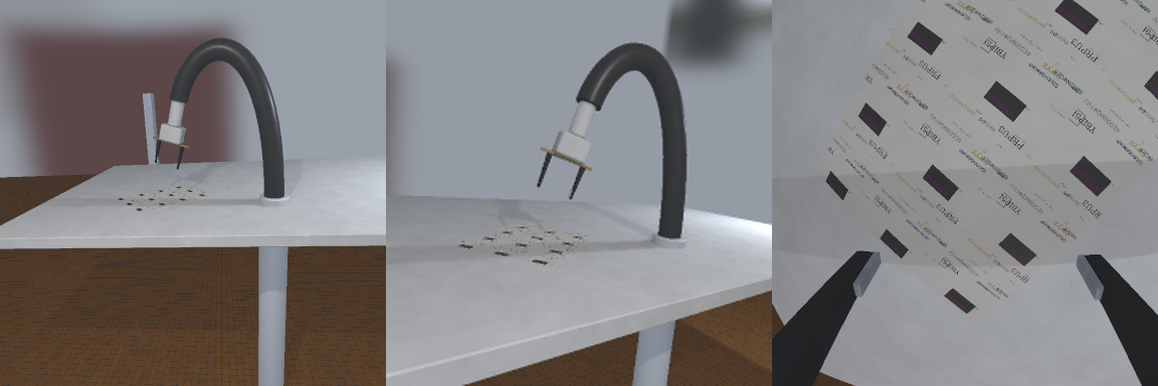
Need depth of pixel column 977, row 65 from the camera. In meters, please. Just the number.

0.184

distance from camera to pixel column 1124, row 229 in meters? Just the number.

0.184

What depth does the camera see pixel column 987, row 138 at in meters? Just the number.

0.198

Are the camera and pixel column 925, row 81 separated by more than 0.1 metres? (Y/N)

Y.

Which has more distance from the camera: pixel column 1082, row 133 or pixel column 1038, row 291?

pixel column 1038, row 291

